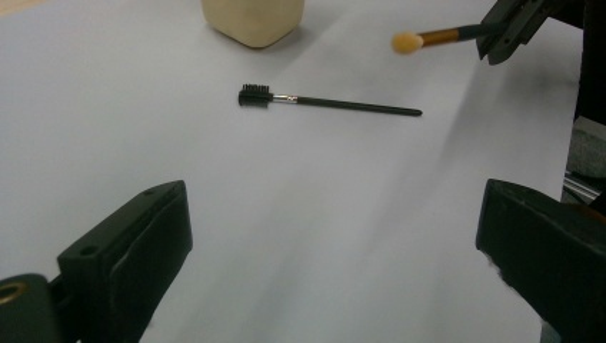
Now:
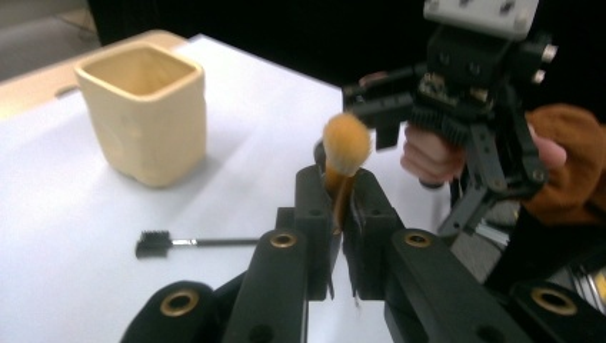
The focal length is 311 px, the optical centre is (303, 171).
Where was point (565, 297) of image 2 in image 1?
on the gripper
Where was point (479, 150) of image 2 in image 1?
moved
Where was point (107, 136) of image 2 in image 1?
out of view
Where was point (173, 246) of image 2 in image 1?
[273, 101]
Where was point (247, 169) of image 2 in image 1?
[344, 42]
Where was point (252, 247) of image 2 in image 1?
[352, 111]
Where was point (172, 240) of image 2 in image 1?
[273, 95]
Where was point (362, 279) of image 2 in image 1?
on the gripper
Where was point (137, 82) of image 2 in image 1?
out of view
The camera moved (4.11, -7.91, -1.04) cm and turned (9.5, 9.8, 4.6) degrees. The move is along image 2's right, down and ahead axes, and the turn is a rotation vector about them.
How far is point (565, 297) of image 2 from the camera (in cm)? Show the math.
In image 1: it moves with the camera, so can't triangulate
Estimated depth: about 5.5 cm
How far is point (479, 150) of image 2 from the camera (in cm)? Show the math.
In image 1: it moved, so can't triangulate
Estimated depth: about 18.1 cm
